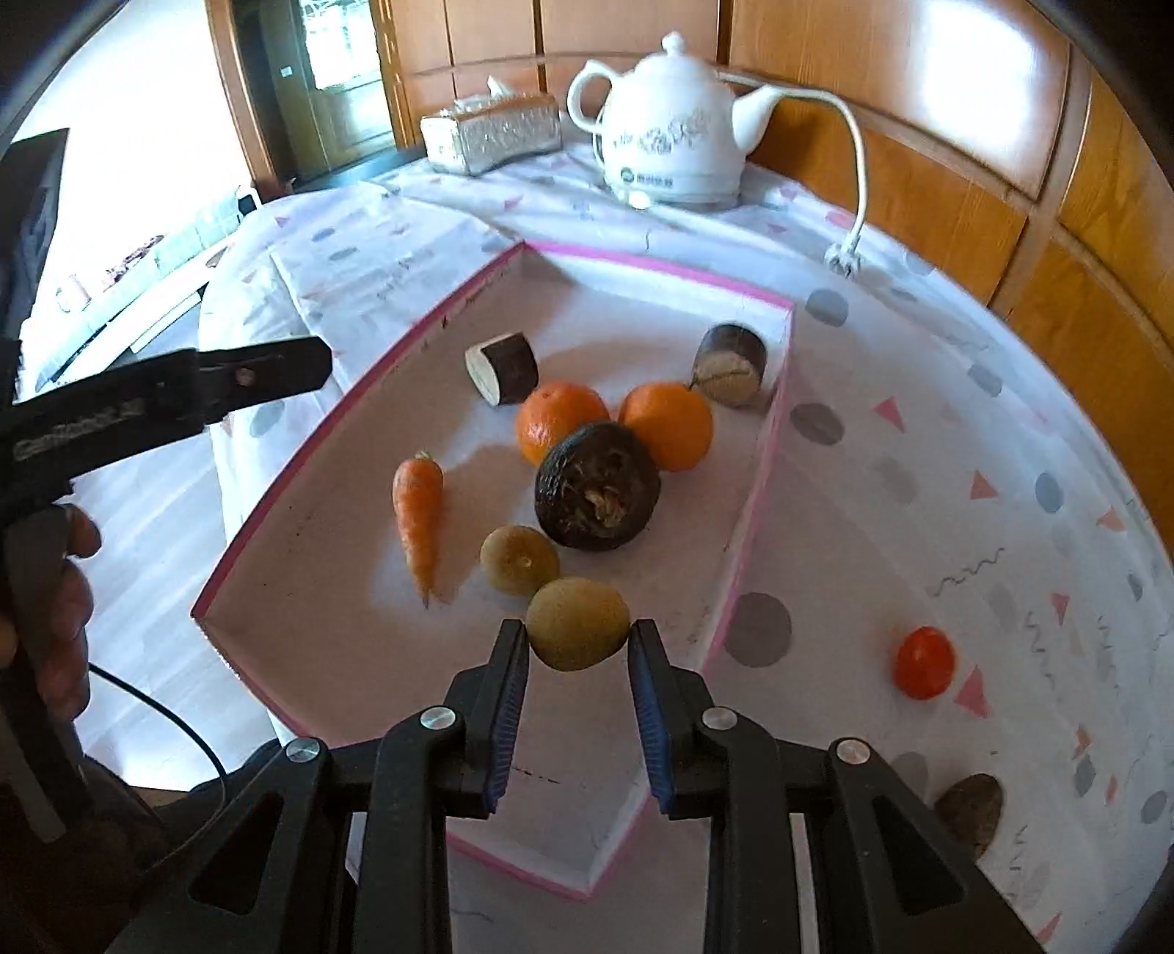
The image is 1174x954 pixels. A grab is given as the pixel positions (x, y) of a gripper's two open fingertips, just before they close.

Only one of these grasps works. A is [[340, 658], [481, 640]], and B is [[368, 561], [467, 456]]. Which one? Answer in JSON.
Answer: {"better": "B", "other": "misses"}

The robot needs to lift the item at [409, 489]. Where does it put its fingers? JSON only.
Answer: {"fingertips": [[377, 525], [467, 525]]}

